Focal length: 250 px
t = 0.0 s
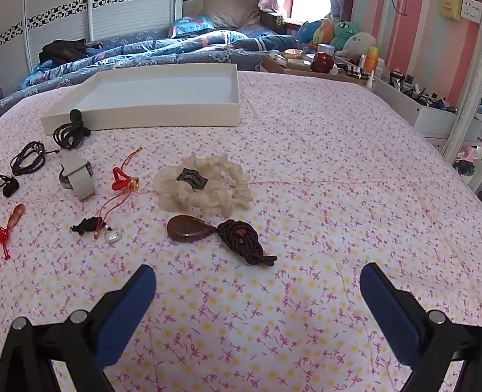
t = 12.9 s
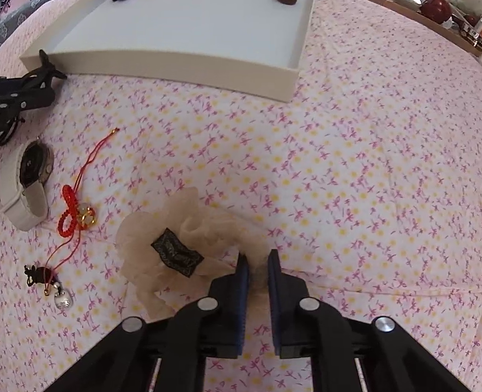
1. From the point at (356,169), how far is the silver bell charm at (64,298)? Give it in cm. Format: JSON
{"answer_cm": 22.1}
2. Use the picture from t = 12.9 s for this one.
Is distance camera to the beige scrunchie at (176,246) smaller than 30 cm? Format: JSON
{"answer": true}
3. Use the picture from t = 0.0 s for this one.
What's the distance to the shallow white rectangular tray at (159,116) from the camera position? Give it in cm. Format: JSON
{"answer_cm": 30.7}
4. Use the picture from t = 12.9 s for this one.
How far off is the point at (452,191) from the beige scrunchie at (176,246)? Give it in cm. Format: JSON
{"answer_cm": 21.7}
